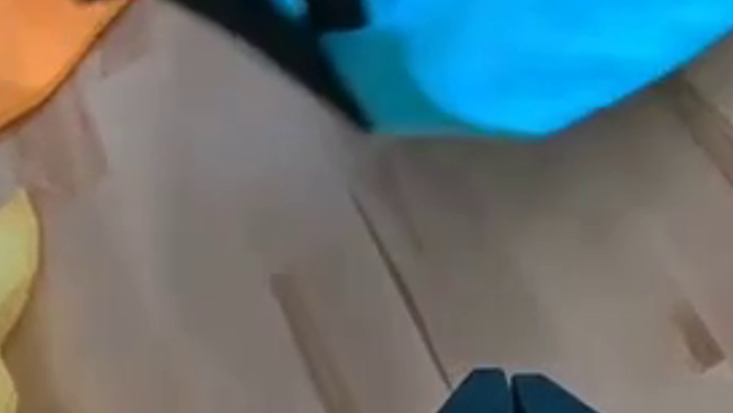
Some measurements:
the point at (6, 349) distance from lens: 37 centimeters
the point at (103, 379) depth from viewpoint: 35 centimeters
the point at (554, 146) depth (from camera): 32 centimeters
viewer distance to the point at (9, 245): 38 centimeters
the point at (554, 146) / the point at (103, 379) distance: 20 centimeters
camera depth of the point at (310, 68): 21 centimeters
